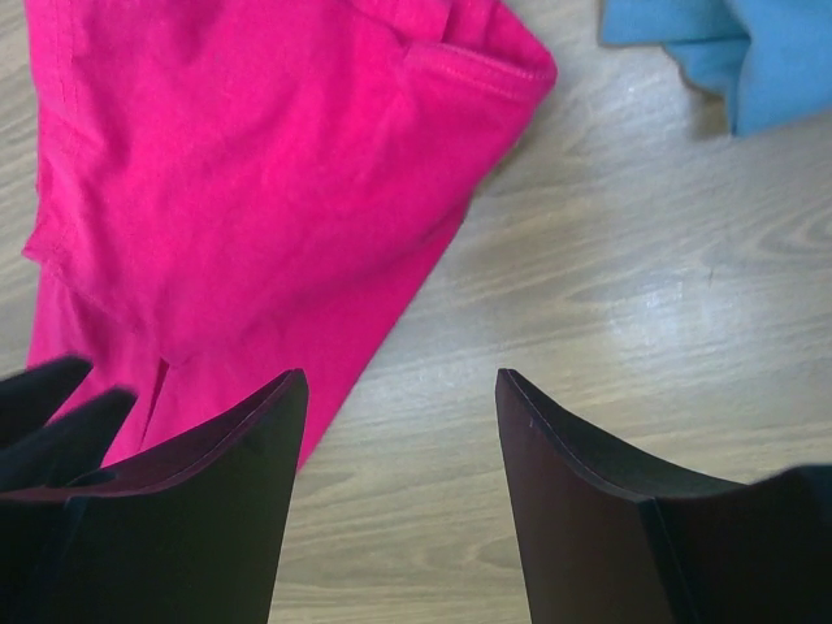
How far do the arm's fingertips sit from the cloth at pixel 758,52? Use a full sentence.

The gap between the jaw tips and the cloth at pixel 758,52 is about 15.7cm.

